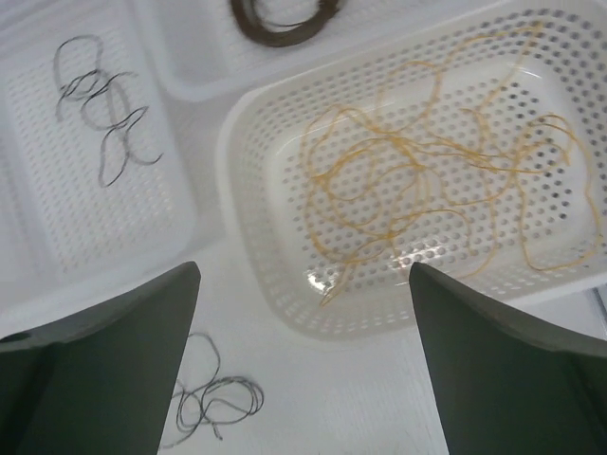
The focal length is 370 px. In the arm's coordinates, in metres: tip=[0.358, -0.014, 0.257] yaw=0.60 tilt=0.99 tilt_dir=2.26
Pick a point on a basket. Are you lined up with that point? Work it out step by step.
Basket: at (560, 80)
Spot straight below the gripper: (337, 272)
Error right in the image ~ 0.217 m
Error up in the image ~ 0.182 m
Image right, in the arm's axes = (cos(yaw), sin(yaw)) = (cos(0.60), sin(0.60)) = (0.825, 0.565)
Image up, in the arm's axes = (-sin(yaw), cos(yaw)) = (-0.565, 0.825)
Move = error right * image right + error up * image up = 0.217 * (0.825, 0.565) + 0.182 * (-0.565, 0.825) = (0.076, 0.273) m
New position = tip + move = (0.358, -0.014) + (0.076, 0.273) = (0.434, 0.259) m
Distance to move = sqrt(0.076**2 + 0.273**2) = 0.283 m
Lined up (within 0.02 m)? 0.283 >= 0.02, so no
